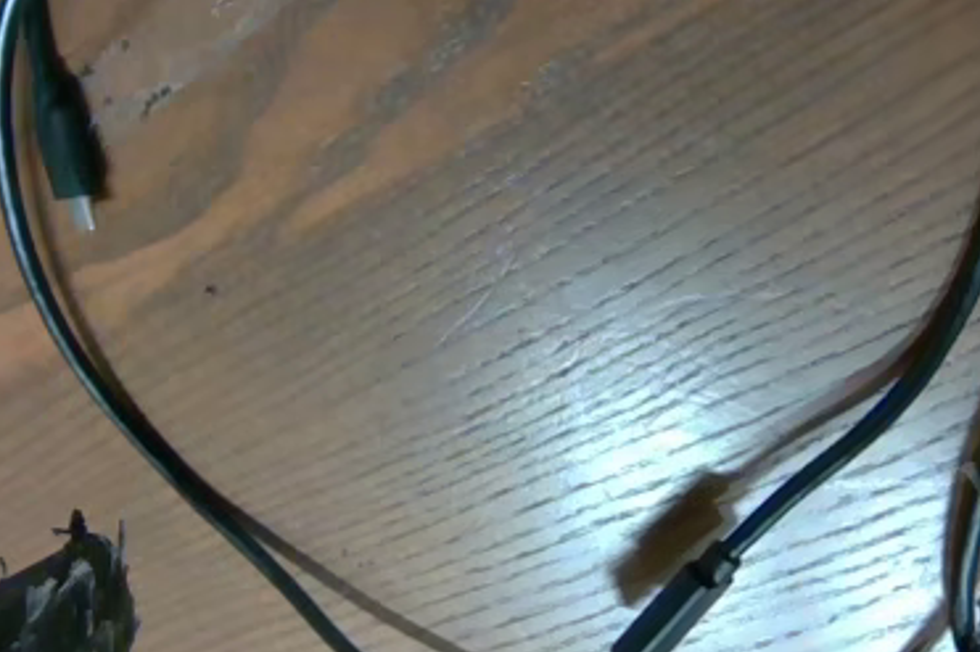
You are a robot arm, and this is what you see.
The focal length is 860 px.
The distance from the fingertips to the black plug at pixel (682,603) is 4in.
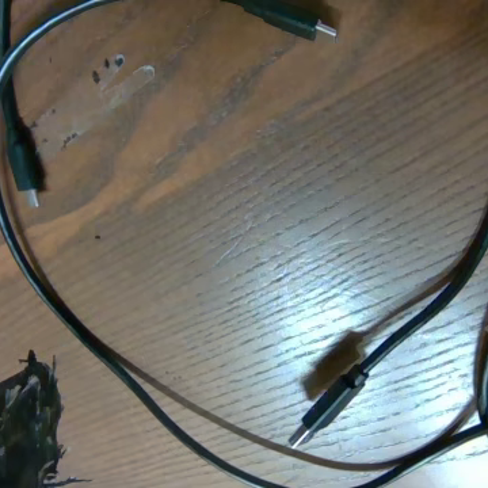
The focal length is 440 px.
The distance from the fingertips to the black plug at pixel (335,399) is 4in.
